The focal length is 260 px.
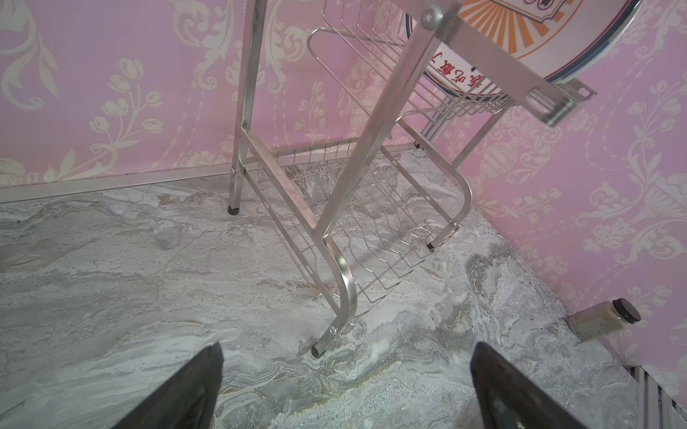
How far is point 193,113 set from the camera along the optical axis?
374 millimetres

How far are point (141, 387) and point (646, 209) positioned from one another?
2.867 feet

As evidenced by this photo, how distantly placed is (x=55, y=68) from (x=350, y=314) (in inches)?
14.91

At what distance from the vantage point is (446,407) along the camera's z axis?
0.347 metres

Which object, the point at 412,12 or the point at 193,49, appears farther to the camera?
the point at 193,49

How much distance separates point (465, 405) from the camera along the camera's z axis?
0.359 m

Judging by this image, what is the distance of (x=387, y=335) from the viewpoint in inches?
14.90

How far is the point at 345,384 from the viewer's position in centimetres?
31.7

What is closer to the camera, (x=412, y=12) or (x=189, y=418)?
(x=189, y=418)

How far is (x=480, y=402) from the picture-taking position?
0.093 meters

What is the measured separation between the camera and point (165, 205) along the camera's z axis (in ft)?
1.192

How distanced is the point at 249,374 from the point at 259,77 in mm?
373

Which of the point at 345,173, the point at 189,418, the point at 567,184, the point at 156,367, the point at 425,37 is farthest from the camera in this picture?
the point at 567,184

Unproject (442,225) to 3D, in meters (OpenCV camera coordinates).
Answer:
(0.232, 0.024, 0.599)

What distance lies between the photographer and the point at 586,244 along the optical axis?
1.968 feet

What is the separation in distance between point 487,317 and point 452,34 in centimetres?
48.8

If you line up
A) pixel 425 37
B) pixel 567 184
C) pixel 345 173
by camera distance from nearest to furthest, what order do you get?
pixel 425 37
pixel 345 173
pixel 567 184

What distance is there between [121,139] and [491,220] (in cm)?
84.4

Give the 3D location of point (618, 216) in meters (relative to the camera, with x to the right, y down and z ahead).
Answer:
(0.601, 0.004, 0.551)

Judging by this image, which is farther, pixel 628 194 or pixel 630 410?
pixel 628 194

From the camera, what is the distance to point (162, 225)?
0.345 metres

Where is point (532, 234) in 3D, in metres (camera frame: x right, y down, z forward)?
(0.505, 0.049, 0.679)

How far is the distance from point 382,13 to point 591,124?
0.512 m
